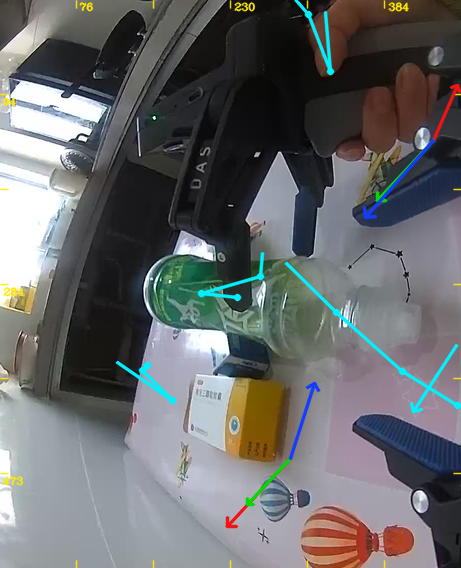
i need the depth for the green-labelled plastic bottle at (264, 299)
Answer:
Around 7.4 inches
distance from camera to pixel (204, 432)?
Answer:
Around 11.3 inches
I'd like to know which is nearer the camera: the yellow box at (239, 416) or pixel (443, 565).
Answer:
Pixel (443, 565)
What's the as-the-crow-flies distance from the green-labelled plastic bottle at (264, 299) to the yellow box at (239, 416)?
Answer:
Around 4.6 inches
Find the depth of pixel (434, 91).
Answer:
Around 4.7 inches
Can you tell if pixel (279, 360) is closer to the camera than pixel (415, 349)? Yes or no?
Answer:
No
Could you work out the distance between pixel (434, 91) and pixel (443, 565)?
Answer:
Around 8.2 inches
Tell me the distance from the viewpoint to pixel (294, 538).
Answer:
Around 7.1 inches
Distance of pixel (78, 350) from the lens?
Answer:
Around 56.0 inches
